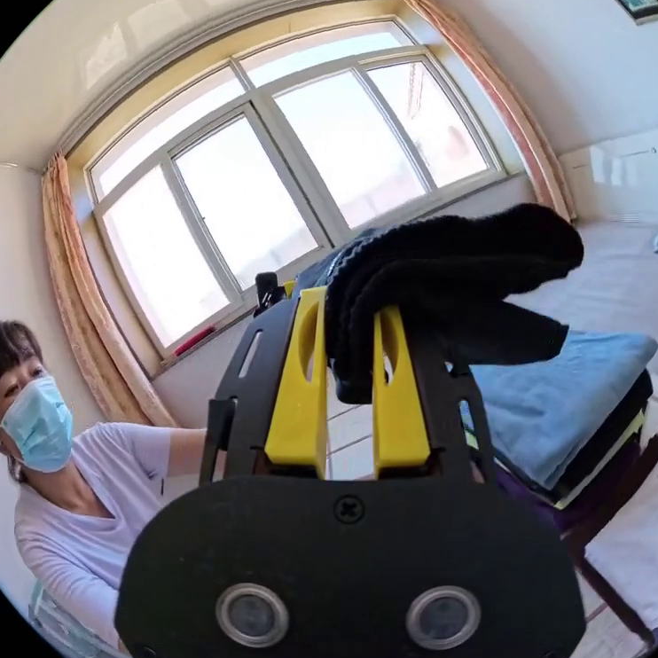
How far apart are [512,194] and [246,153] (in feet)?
5.789

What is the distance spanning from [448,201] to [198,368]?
185.3 centimetres

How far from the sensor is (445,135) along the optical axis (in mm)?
1320

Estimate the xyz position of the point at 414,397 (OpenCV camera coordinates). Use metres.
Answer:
(0.026, 0.021, 0.072)

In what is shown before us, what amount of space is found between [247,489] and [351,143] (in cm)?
174.0

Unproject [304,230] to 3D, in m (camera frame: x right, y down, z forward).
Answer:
(-0.154, -0.590, 1.423)

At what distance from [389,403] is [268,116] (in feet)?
5.891

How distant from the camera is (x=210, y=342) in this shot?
55.47 inches

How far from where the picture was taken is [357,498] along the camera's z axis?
1.85 inches

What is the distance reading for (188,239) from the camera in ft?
4.601

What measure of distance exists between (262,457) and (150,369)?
1831mm

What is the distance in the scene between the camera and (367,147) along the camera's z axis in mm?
1312

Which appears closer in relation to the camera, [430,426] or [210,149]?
[430,426]

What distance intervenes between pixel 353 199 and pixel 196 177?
3.382 ft

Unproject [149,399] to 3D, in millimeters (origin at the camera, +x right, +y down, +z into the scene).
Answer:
(-1046, 404, 1207)

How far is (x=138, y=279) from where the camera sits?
143.9 cm

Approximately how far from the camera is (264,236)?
4.691ft

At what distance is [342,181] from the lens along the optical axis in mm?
1352

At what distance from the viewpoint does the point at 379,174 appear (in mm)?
1355

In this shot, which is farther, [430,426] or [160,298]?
[160,298]
